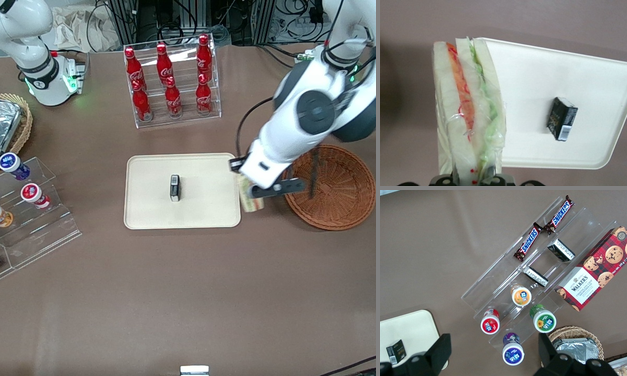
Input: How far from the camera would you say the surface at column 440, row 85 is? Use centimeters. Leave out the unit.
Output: 15.0
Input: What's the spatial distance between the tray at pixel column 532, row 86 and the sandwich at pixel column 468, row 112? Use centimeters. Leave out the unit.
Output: 29.3
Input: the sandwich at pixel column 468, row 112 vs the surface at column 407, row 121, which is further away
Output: surface at column 407, row 121
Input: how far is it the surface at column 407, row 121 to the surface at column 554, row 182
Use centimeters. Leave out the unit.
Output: 37.7
